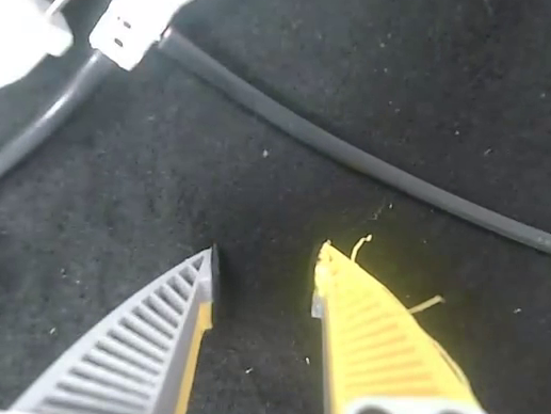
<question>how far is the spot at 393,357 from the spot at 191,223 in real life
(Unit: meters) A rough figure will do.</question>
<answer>Approximately 0.06 meters</answer>
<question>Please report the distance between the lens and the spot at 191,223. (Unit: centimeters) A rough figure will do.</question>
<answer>Approximately 12 centimeters</answer>
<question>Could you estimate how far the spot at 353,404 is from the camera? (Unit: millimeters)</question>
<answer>Approximately 78 millimeters</answer>
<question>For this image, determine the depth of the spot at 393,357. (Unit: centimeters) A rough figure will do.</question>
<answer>Approximately 9 centimeters</answer>
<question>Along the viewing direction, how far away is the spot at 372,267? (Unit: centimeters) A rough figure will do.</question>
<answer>Approximately 13 centimeters</answer>
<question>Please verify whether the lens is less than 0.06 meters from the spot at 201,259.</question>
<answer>No</answer>
